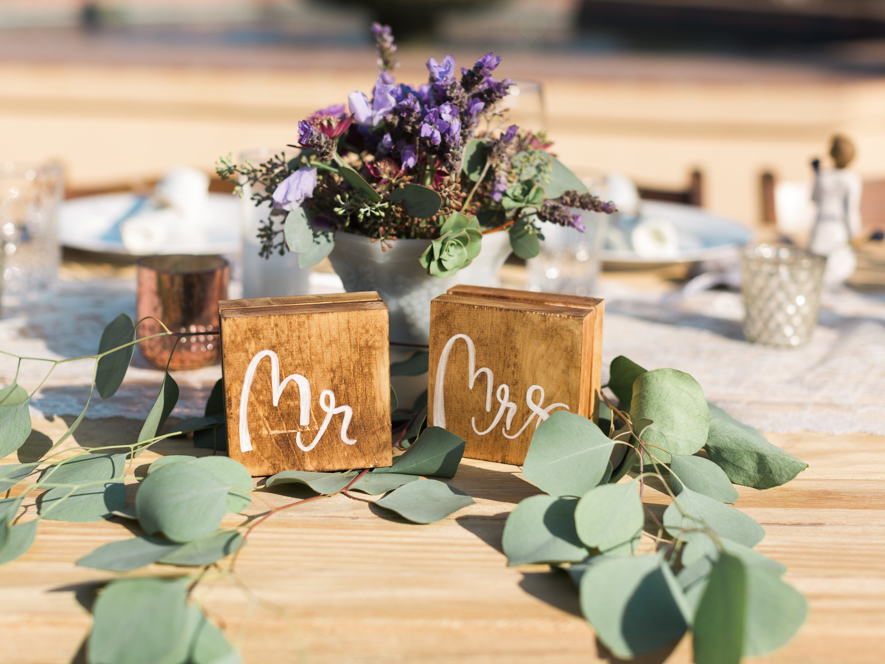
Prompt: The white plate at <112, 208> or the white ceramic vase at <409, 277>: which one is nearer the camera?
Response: The white ceramic vase

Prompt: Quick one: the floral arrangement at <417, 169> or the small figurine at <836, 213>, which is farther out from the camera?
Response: The small figurine

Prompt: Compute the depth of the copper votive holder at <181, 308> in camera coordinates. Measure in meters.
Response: 0.923 m

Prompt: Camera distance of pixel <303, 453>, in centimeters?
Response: 74.7 cm

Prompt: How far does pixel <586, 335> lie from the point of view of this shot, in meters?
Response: 0.744 m

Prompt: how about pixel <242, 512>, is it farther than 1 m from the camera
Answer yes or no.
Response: No

